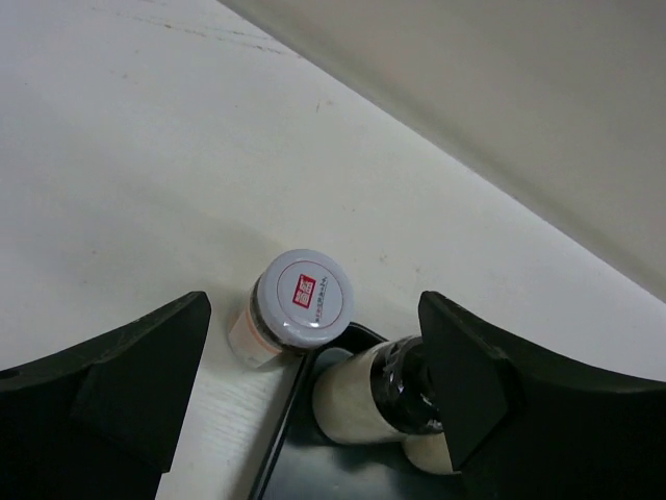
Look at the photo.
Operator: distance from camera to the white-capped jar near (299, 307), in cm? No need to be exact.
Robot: 24 cm
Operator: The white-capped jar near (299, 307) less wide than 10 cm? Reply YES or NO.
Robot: YES
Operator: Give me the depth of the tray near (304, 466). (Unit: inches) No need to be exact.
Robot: 12 in
